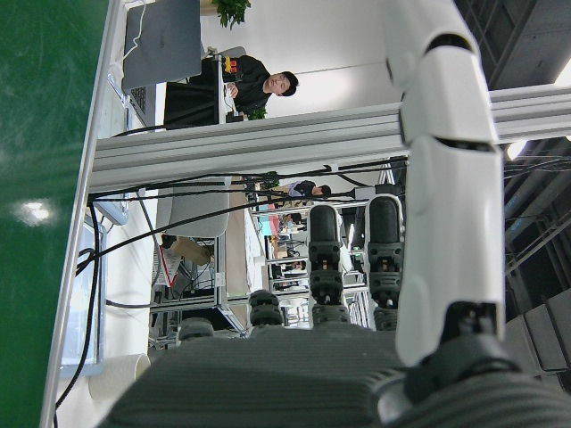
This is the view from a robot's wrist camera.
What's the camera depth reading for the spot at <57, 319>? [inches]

10.6

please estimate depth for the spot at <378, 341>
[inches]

4.1

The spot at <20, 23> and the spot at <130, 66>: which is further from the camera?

spot at <130, 66>

